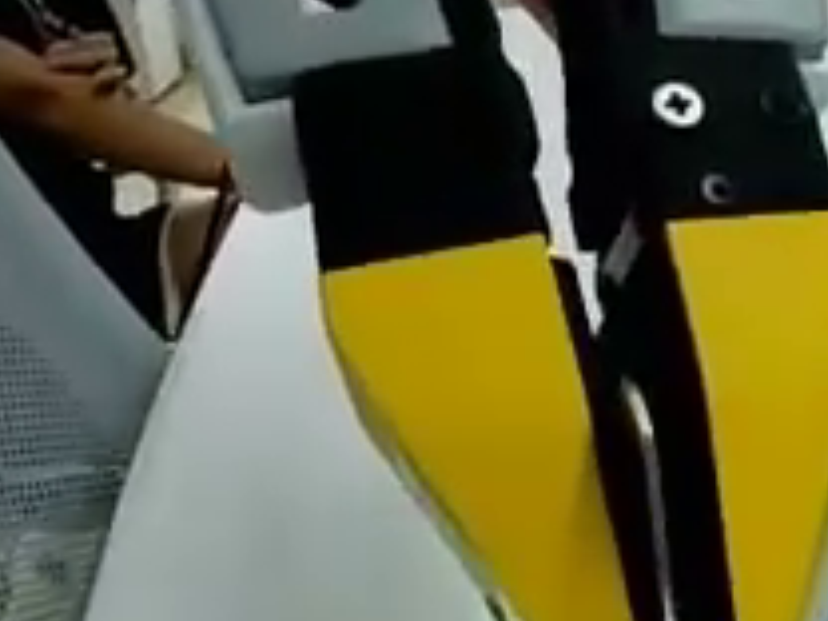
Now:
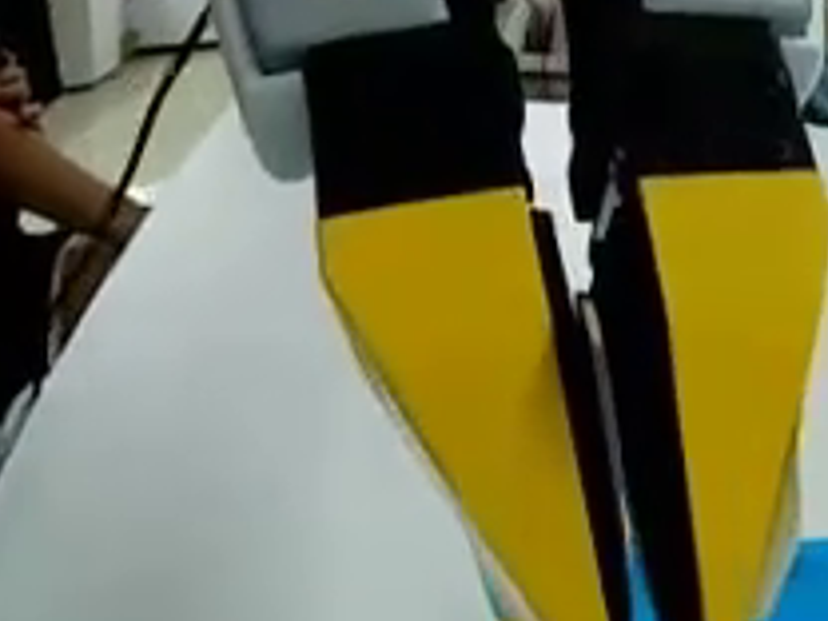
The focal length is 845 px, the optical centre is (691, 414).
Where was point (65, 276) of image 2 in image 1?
[174, 250]
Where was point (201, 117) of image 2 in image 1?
hidden
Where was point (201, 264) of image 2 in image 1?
hidden
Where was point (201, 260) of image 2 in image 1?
hidden
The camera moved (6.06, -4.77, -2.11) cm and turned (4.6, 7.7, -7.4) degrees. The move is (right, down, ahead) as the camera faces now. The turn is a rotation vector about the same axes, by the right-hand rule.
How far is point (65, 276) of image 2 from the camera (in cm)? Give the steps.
Same point in image 1: (174, 250)
Lens distortion: too large to triangulate
Estimated depth ≈ 73.2 cm
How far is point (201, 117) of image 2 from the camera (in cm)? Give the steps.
Same point in image 1: hidden, so can't triangulate
Estimated depth ≈ 275.8 cm
